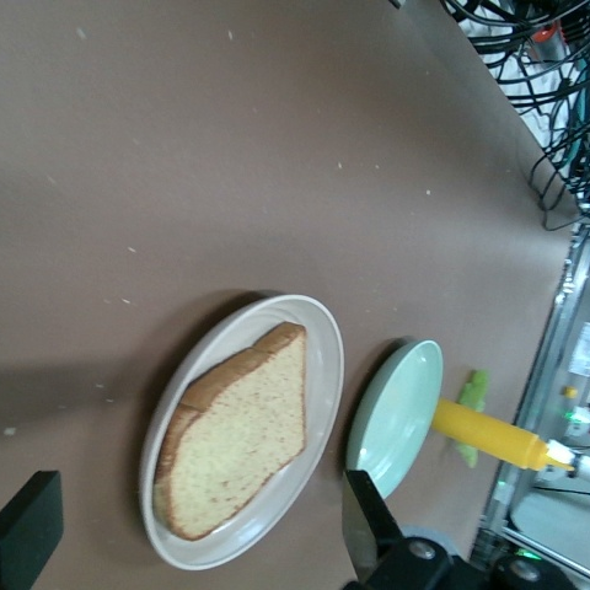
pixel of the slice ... (242, 430)
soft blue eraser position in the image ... Not in this picture.
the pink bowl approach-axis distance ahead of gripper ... Not in this picture.
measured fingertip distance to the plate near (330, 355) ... 24.0 cm.
